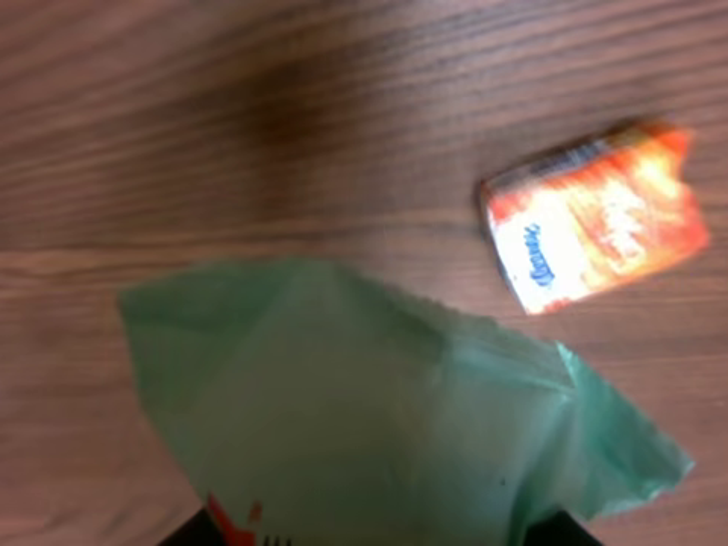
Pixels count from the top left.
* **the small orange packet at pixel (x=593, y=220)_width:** 7 cm
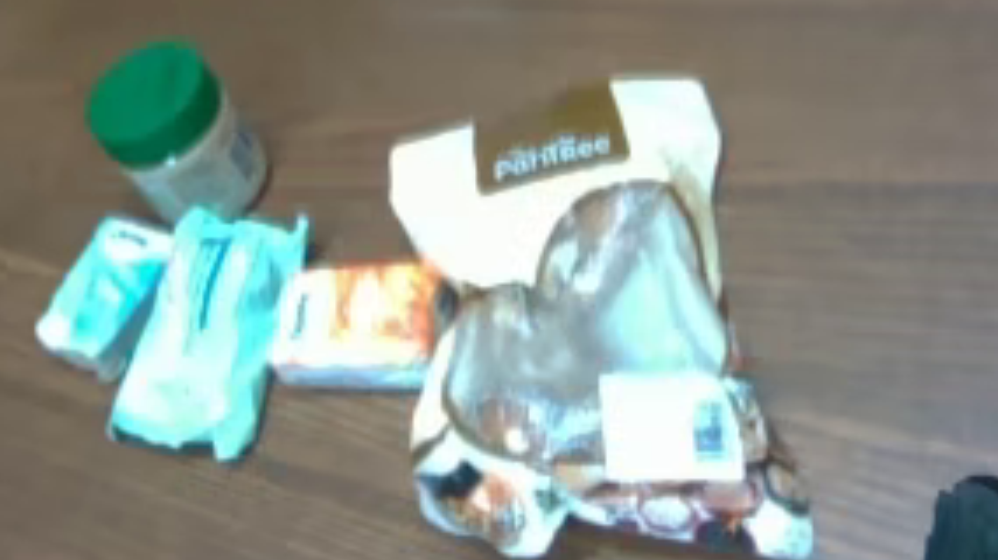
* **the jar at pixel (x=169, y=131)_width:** 6 cm
